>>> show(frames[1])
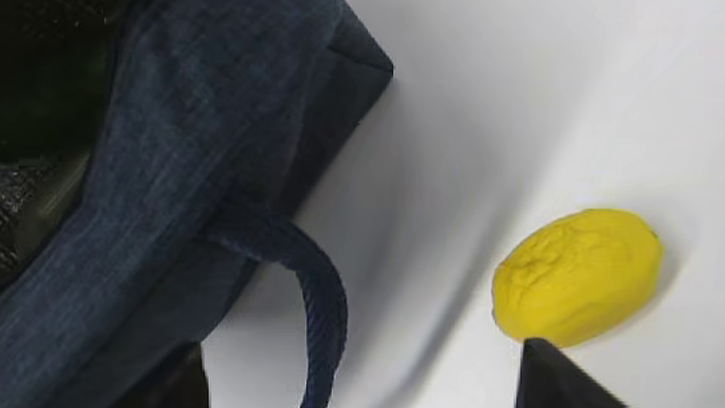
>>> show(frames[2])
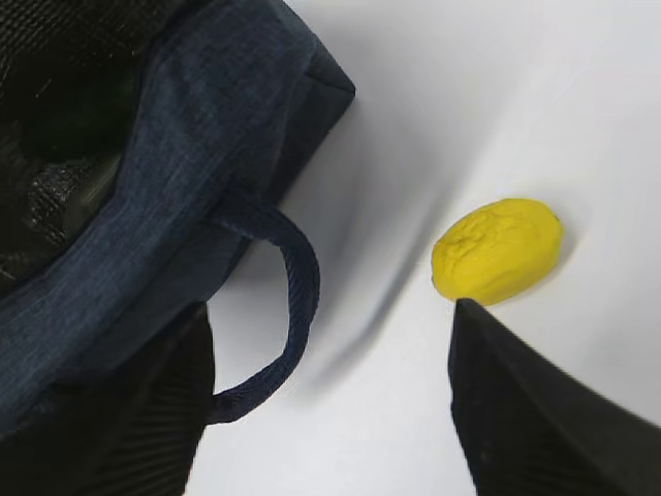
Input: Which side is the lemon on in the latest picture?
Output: right
